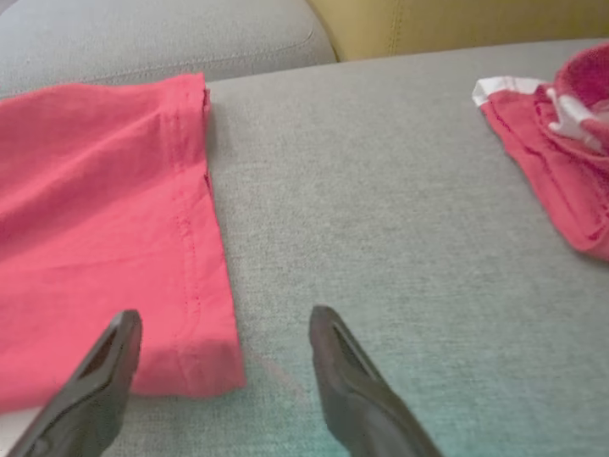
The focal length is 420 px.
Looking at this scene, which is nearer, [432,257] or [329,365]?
[329,365]

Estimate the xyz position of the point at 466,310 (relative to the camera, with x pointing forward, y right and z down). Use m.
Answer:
(0.151, 0.054, 0.028)

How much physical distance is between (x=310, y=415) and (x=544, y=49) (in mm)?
344

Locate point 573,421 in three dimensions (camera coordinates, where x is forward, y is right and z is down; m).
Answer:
(0.124, 0.074, 0.054)

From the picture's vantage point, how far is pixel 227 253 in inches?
6.63

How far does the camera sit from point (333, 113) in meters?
0.264

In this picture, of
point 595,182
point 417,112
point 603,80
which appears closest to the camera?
point 595,182

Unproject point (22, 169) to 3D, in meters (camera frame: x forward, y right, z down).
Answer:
(0.193, -0.141, -0.032)

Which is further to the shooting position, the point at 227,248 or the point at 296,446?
the point at 227,248

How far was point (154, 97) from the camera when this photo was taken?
0.795ft

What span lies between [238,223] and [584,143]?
0.147 metres

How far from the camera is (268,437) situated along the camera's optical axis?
0.376ft

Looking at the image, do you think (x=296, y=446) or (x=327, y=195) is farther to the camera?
(x=327, y=195)

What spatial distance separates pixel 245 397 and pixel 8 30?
0.692 m

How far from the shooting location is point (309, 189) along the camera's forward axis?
0.201 metres

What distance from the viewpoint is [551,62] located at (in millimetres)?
330

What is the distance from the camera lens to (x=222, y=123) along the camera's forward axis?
25.8 centimetres

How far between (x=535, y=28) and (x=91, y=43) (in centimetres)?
48.5

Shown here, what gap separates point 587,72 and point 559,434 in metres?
0.162

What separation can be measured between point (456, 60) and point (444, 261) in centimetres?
21.9

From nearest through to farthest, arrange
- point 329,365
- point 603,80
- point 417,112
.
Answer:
1. point 329,365
2. point 603,80
3. point 417,112

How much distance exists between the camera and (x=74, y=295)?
0.476 feet

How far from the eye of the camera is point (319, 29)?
0.573m
